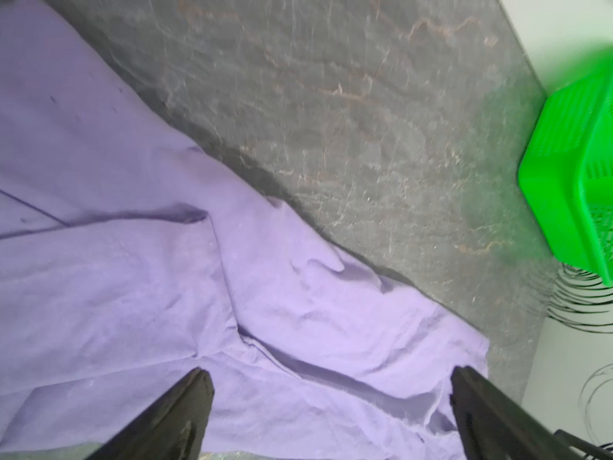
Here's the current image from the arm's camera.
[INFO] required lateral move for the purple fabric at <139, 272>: left
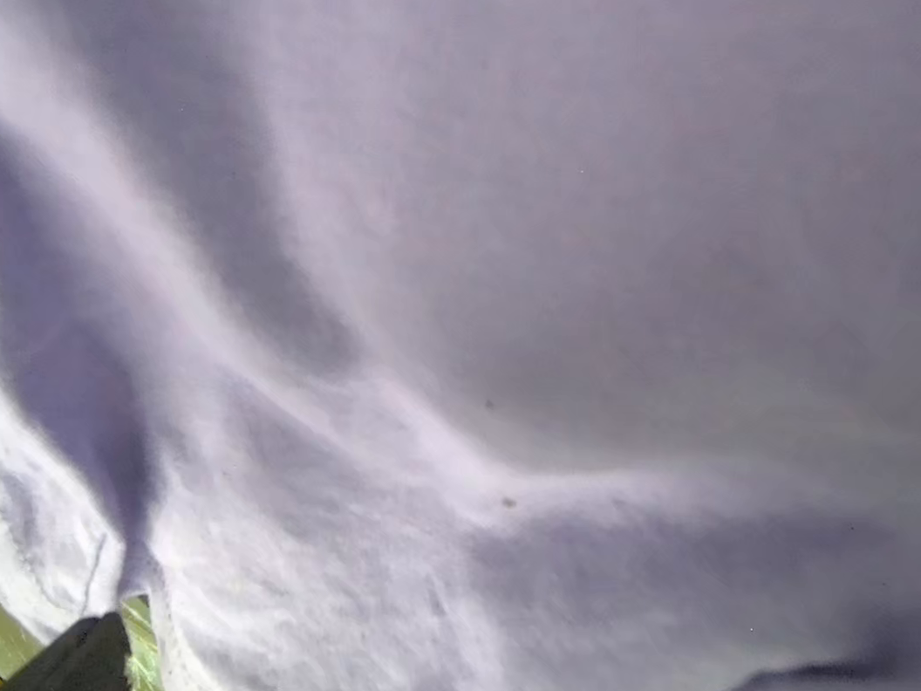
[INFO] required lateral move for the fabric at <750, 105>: right
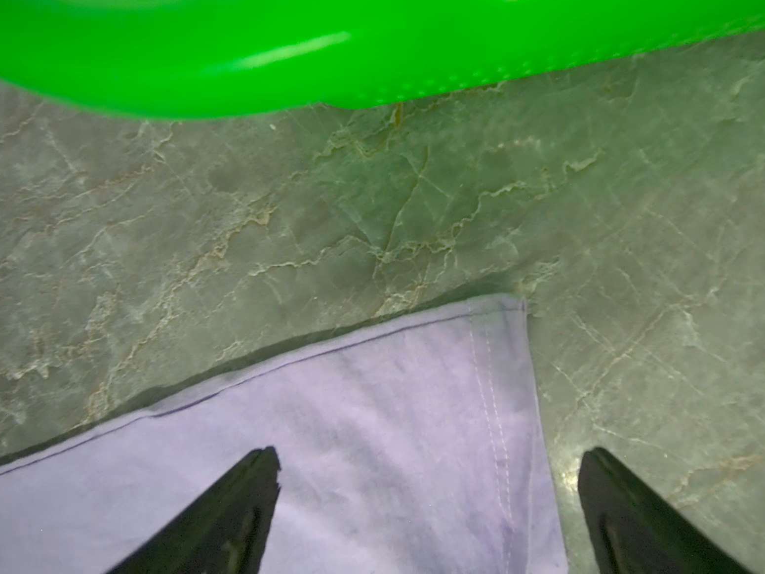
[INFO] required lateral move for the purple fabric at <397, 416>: left
